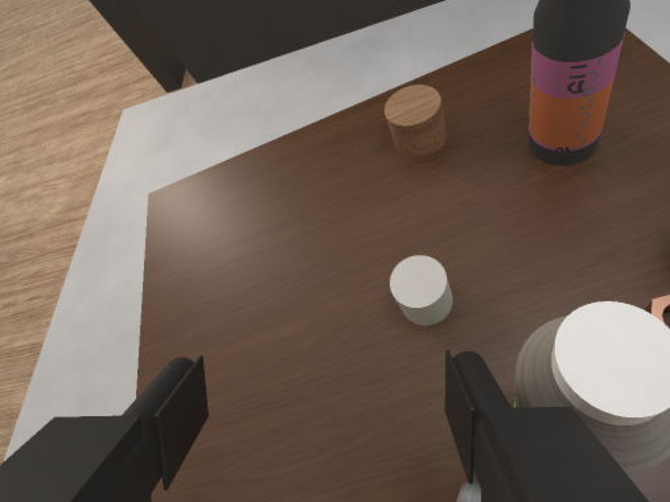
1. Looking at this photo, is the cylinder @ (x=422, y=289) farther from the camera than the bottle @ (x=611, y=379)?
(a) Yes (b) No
a
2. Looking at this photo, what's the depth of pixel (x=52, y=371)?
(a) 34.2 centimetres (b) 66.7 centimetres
a
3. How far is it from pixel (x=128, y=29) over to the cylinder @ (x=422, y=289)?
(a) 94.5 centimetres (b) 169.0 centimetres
b
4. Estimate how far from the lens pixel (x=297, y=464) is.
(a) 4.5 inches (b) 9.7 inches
b
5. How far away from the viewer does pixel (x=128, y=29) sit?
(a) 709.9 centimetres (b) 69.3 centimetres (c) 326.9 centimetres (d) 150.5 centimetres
d
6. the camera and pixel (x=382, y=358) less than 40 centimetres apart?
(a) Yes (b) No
a
